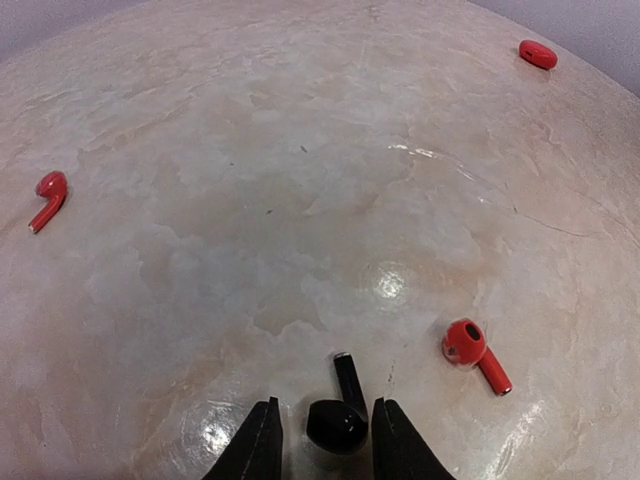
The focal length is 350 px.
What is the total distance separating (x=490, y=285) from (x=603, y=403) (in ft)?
0.245

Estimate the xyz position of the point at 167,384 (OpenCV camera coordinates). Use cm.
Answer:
(-5.0, 4.7, 10.1)

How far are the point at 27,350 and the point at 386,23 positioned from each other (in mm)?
401

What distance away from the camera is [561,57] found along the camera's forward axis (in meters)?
0.376

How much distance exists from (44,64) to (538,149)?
1.467ft

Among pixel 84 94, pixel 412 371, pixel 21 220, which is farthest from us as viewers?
pixel 84 94

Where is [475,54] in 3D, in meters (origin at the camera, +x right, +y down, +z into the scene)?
(0.157, -0.190, 0.303)

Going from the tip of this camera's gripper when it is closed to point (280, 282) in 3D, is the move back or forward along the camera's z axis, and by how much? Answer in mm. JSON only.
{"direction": "forward", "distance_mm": 34}

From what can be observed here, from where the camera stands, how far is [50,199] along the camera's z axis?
5.39 inches

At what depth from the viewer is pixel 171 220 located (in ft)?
0.465

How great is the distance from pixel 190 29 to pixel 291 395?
33.2 cm

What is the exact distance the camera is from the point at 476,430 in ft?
0.322

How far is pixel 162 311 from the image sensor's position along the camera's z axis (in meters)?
0.116

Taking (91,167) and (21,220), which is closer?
(21,220)

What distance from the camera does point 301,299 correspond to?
12.5cm

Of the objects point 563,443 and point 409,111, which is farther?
point 409,111

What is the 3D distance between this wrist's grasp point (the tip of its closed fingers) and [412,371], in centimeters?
3.4

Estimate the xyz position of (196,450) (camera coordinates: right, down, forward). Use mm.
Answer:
(-38, 63, 89)

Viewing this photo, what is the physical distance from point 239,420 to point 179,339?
35 millimetres

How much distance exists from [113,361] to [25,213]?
10.3 centimetres

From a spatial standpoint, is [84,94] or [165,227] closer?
[165,227]

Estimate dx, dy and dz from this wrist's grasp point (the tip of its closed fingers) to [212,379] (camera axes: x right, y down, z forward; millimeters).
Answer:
(-36, -6, 10)

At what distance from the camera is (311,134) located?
184 millimetres

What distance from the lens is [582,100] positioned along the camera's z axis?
0.930ft

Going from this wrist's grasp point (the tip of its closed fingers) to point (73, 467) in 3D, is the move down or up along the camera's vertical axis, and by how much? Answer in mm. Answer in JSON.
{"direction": "down", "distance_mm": 23}

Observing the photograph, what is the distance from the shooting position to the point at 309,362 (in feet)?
0.363

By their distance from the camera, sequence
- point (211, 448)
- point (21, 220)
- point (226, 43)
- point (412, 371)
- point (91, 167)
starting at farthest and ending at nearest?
1. point (226, 43)
2. point (91, 167)
3. point (21, 220)
4. point (412, 371)
5. point (211, 448)
